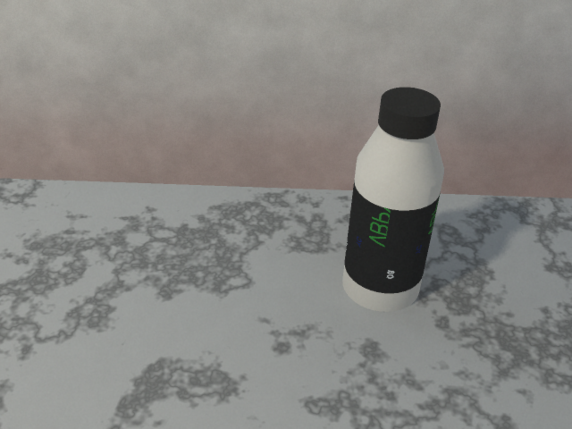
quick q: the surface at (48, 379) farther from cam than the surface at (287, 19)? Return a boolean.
false

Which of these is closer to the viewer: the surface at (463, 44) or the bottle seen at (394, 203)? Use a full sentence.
Weighing the surface at (463, 44) against the bottle seen at (394, 203) for camera distance, the nearer is the bottle seen at (394, 203).

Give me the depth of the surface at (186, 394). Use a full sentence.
The surface at (186, 394) lies at roughly 38.3 centimetres from the camera.

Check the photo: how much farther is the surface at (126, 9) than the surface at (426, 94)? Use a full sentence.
The difference in camera distance, the surface at (126, 9) minus the surface at (426, 94), is 14.6 centimetres.

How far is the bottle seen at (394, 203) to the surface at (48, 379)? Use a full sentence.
The estimated distance from the surface at (48, 379) to the bottle seen at (394, 203) is 20.2 centimetres.

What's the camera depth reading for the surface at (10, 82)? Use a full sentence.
From the viewpoint of this photo, the surface at (10, 82) is 56.3 centimetres away.

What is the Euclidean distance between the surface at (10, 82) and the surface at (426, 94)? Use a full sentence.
A string stretched from the surface at (10, 82) to the surface at (426, 94) would measure 33.8 centimetres.

